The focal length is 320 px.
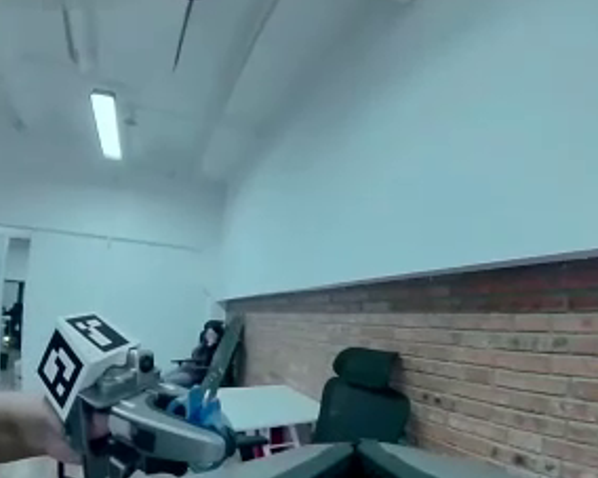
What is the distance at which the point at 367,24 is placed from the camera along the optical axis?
158.0 cm

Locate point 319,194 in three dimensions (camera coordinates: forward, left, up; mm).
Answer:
(1713, -104, 240)

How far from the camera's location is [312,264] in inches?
65.14

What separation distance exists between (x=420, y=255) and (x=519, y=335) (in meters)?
0.394

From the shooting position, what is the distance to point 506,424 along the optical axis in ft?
2.234

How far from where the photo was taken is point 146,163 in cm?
391.2

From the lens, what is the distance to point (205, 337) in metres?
3.602

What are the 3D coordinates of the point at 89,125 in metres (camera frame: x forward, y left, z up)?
(3.406, 2.430, 1.341)

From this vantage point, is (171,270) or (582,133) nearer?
(582,133)

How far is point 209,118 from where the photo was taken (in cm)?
303.7

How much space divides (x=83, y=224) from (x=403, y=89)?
12.439 ft

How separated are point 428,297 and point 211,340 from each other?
3.054 m

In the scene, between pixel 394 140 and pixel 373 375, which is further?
pixel 394 140

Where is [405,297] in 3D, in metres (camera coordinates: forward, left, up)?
(1.179, -0.417, -0.230)

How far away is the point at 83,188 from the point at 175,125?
150.8 cm

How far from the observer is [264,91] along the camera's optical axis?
254.8 centimetres

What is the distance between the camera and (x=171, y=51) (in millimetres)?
1958

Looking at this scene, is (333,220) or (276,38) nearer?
(333,220)

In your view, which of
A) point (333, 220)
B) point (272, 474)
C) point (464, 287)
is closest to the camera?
point (272, 474)

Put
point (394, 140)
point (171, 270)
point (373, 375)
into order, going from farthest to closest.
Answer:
1. point (171, 270)
2. point (394, 140)
3. point (373, 375)

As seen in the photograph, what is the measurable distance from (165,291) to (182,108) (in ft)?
6.821

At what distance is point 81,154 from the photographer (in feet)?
11.950

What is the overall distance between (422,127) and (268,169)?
1.716 m
